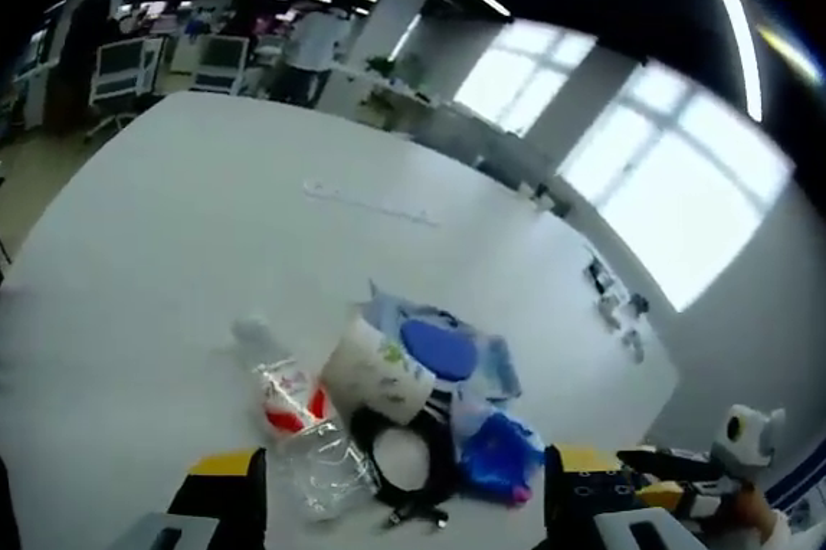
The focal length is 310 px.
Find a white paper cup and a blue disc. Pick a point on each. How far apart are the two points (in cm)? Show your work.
White paper cup: pixel (370, 370), depth ≈ 22.7 cm
Blue disc: pixel (446, 352), depth ≈ 36.4 cm
Difference in the image plane ≈ 8.0 cm
Depth difference = 36.4 - 22.7 = 13.7 cm
Straight-line distance = sqrt(difference in the image plane^2 + depth difference^2) = sqrt(8.0^2 + 13.7^2) = 15.9 cm
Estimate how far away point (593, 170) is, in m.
2.067
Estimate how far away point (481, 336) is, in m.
0.415
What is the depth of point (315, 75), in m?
1.962
